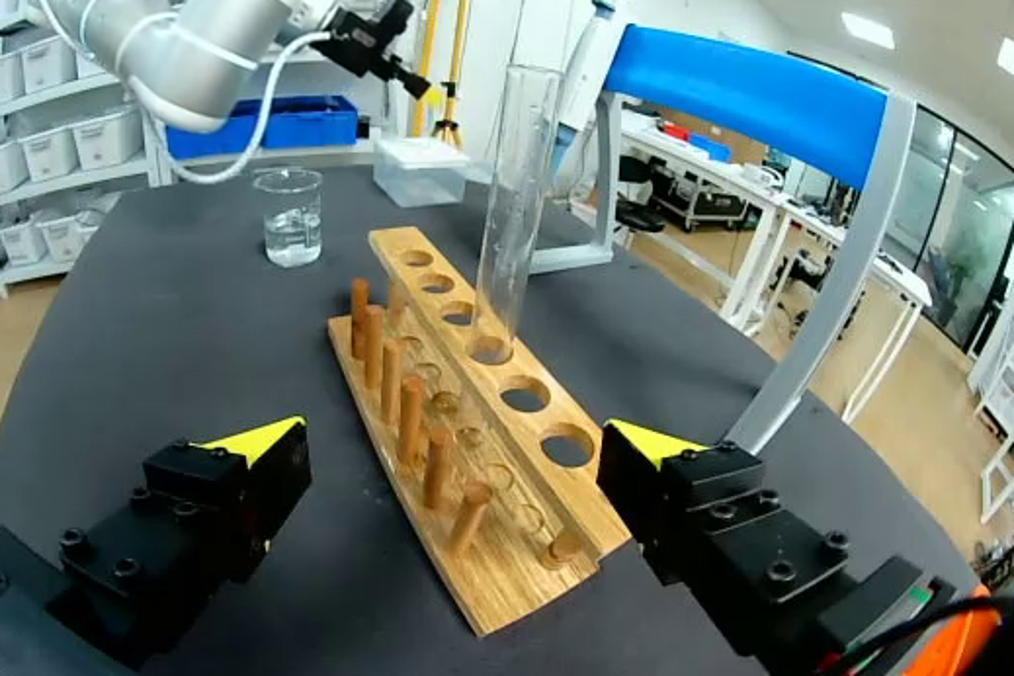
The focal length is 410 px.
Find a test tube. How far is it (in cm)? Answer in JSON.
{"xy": [530, 98], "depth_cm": 13.2}
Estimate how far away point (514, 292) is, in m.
0.173
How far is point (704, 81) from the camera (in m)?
0.232
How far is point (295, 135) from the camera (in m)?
1.557
